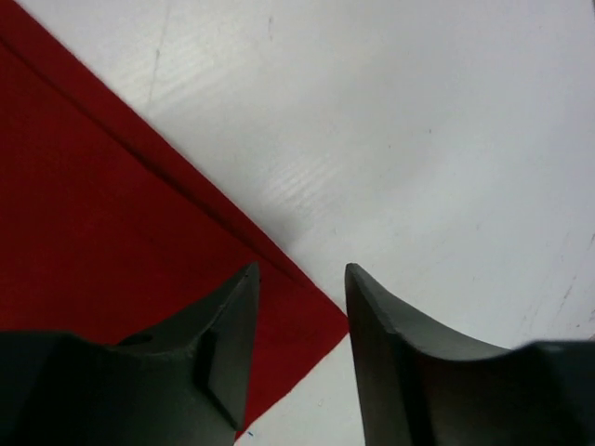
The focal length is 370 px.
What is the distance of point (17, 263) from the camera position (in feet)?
0.47

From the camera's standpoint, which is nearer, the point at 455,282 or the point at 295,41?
the point at 295,41

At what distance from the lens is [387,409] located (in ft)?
0.24

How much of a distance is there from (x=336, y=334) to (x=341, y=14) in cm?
16.0

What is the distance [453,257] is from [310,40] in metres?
0.15

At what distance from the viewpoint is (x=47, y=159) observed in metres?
0.14

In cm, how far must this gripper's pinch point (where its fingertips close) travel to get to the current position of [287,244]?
3.6

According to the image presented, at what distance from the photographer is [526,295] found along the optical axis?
0.840ft

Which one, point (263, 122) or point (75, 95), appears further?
point (263, 122)

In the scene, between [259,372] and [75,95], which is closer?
[75,95]

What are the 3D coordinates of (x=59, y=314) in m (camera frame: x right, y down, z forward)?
(-0.104, 0.036, 0.154)

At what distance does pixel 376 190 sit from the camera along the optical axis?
19.3cm

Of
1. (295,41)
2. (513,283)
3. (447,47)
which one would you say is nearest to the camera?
(295,41)

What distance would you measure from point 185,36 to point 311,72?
0.06 m

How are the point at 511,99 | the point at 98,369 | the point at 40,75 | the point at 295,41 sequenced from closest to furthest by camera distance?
the point at 98,369 < the point at 40,75 < the point at 295,41 < the point at 511,99

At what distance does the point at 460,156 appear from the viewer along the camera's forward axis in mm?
206

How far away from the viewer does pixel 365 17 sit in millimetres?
168

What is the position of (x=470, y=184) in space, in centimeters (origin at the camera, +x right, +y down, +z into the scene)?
(9.7, -2.6, 21.3)

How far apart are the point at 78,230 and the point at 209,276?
0.189 ft

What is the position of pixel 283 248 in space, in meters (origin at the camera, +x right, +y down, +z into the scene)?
(-0.011, 0.010, 0.183)

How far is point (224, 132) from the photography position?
0.16 metres

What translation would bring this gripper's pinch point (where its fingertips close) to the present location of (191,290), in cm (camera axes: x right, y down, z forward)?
(-5.2, 1.1, 2.2)

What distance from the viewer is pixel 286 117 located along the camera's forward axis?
0.17m

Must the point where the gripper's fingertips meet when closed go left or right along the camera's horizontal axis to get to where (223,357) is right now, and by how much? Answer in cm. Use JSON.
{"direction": "left", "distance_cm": 1.8}

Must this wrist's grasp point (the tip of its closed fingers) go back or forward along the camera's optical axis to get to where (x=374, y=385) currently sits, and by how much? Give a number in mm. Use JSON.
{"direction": "back", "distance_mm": 63}

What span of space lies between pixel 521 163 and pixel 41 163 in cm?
24.9
